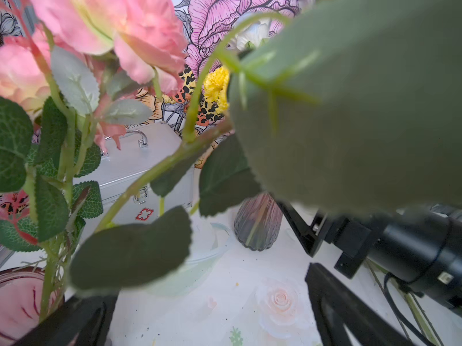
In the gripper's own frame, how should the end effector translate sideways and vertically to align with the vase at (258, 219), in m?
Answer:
right 0.088, down 0.176
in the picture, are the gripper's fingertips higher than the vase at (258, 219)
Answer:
no
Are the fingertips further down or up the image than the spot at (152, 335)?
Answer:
up
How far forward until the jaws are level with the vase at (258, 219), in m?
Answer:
0.243
